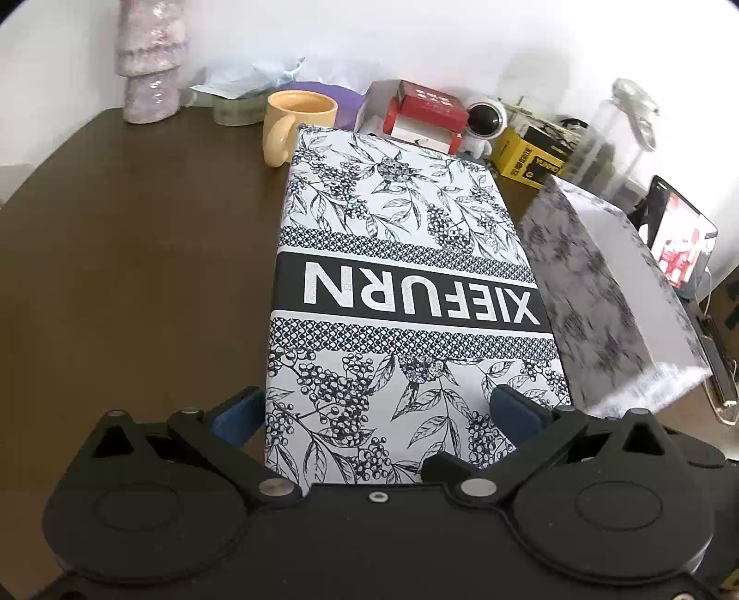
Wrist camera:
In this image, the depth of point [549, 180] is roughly 0.377 meters.
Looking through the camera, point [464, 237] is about 0.195 meters away.
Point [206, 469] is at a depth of 0.068 meters.
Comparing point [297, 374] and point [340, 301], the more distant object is point [340, 301].
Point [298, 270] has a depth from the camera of 0.151 meters.
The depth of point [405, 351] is 0.146 meters.
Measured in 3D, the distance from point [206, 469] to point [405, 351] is 0.096 meters.
